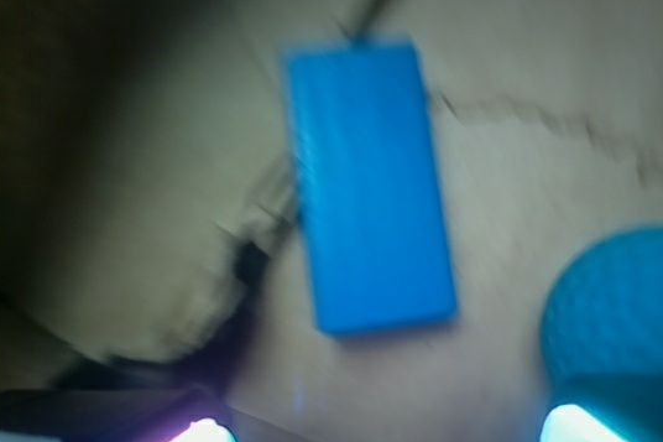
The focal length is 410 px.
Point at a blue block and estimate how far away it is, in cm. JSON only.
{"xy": [360, 130], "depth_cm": 8.4}
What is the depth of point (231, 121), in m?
0.11
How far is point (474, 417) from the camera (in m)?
0.09
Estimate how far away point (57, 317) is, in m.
0.11
